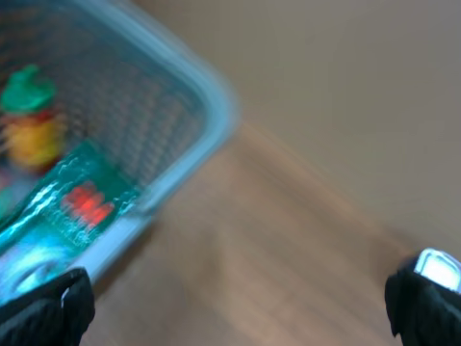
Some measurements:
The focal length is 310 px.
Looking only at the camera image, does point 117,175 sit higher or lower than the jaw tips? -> higher
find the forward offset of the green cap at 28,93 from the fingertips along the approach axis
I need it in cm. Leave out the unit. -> 28.2
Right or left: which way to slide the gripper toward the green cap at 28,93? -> left
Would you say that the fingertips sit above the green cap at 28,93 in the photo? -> no
